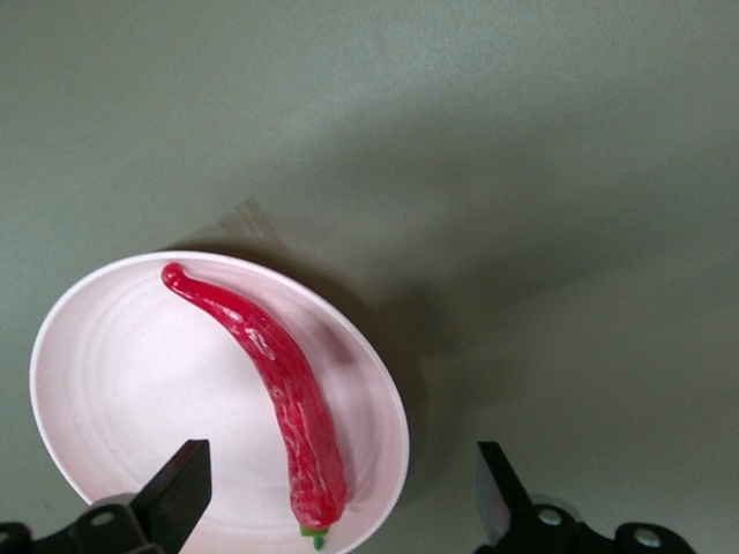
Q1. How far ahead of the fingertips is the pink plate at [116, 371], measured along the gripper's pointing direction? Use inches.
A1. About 3.1 inches.

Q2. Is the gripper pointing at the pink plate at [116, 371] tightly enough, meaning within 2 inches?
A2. Nope.

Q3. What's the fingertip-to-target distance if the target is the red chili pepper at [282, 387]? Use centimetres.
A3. About 5.7 centimetres.

